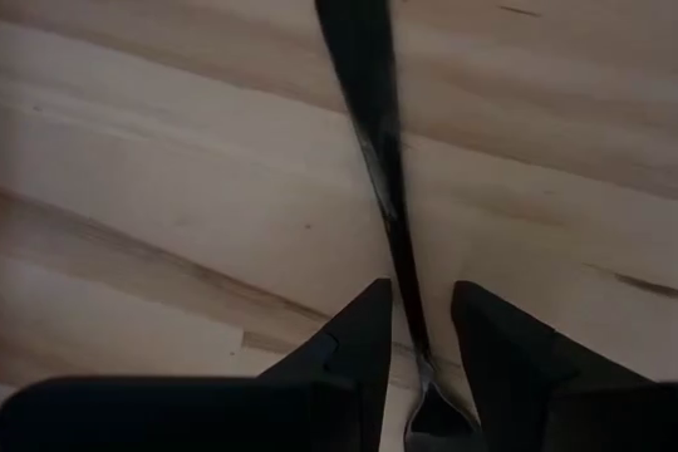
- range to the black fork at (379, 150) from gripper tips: 0.04 m
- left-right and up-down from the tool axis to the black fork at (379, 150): left 0.01 m / up 0.04 m
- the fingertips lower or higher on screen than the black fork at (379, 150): lower
